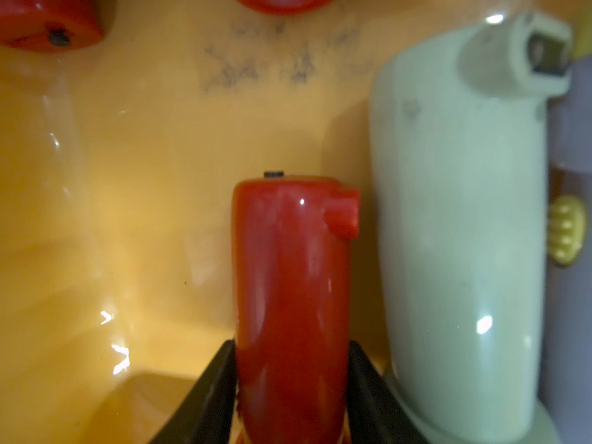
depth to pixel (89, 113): 10.3 cm
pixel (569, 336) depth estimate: 6.1 cm
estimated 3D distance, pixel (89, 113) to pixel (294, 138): 8.8 cm
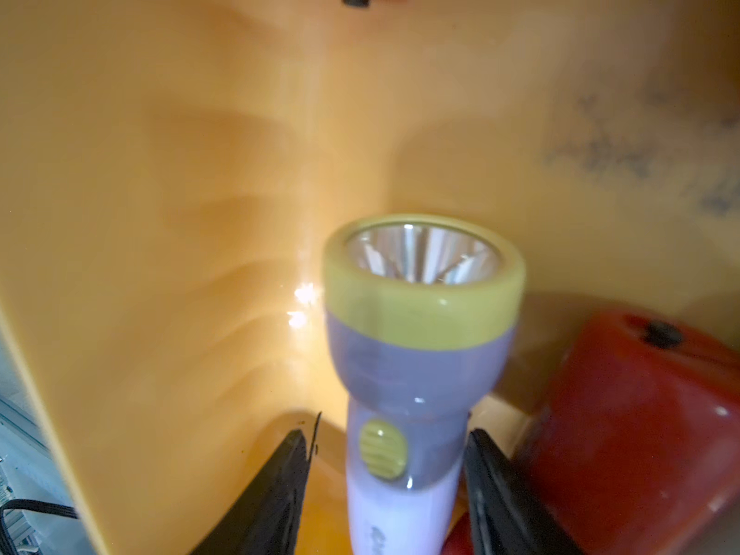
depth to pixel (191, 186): 9.1 cm
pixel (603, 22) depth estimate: 6.3 cm
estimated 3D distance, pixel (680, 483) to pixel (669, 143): 6.5 cm
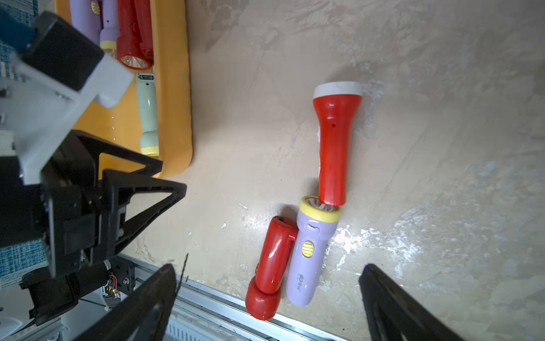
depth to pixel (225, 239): 31.3 cm
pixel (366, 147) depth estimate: 21.7 cm
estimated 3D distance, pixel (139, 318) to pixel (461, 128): 27.1 cm
